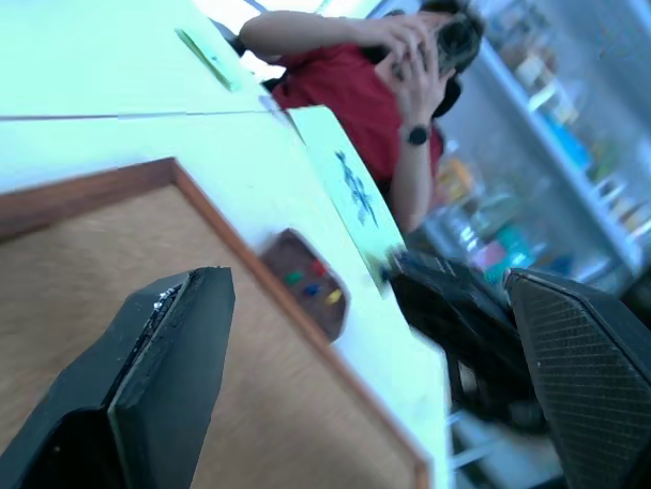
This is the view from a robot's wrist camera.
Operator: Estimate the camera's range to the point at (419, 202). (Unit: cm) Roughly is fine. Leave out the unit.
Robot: 100
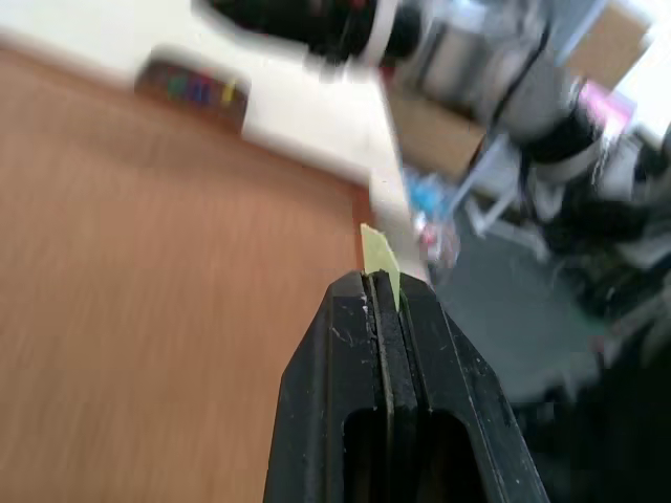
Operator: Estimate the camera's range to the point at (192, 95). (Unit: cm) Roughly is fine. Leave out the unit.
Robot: 36
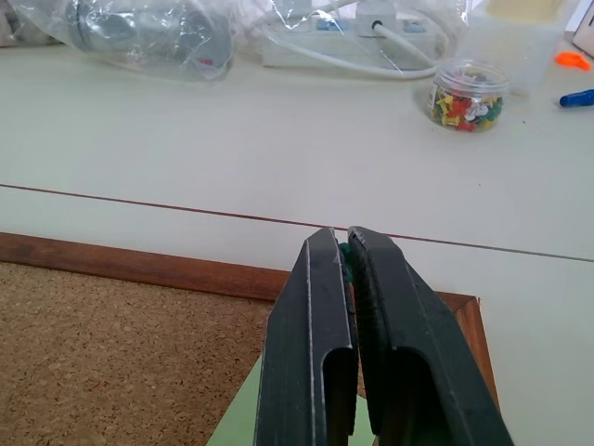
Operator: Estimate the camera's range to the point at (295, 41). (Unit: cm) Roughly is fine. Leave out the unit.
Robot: 35
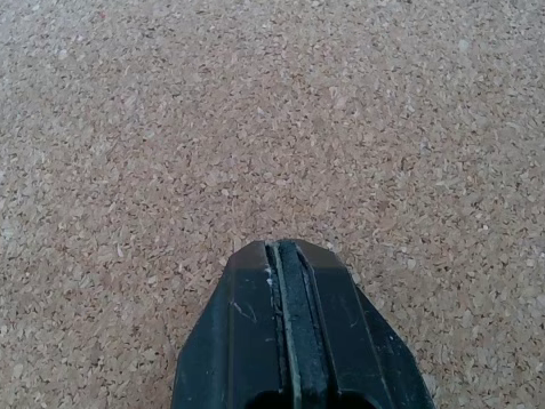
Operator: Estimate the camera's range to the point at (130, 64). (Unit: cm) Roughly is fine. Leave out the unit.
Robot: 14
